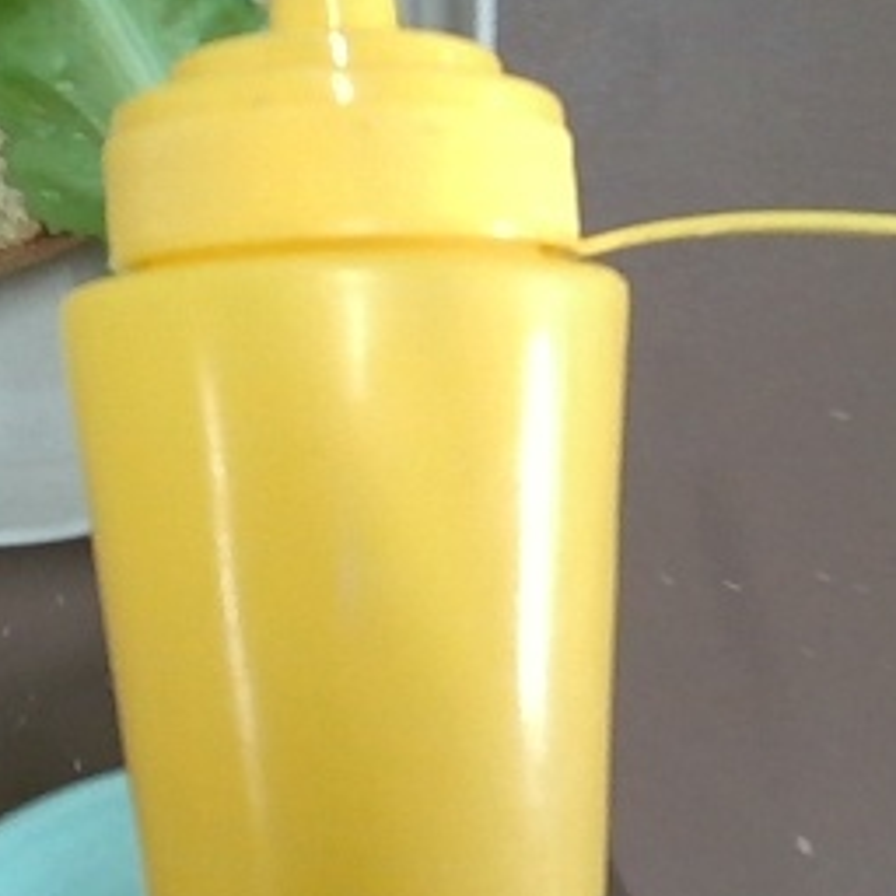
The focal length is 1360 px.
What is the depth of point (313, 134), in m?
0.084
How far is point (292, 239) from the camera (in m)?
0.084
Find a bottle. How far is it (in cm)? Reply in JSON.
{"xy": [348, 355], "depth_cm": 8.3}
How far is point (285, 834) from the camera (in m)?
0.090
